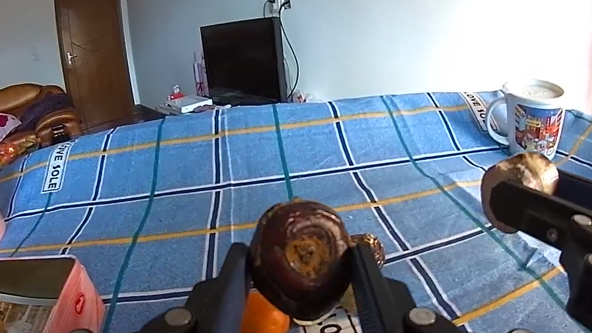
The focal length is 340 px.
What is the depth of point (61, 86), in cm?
329.6
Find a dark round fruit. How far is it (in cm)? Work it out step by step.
Pixel: (302, 241)
Edges: (298, 319), (302, 200)
Apparent size = √((302 − 298)² + (319 − 200)²) = 119 px
Physical size ≈ 4.2 cm
Distance = focal length × physical size / apparent size = 340 × 4.2 / 119 = 12.0 cm
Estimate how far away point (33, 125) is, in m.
2.479
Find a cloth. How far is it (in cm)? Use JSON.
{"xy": [150, 203], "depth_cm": 35.0}
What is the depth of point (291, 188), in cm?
36.7
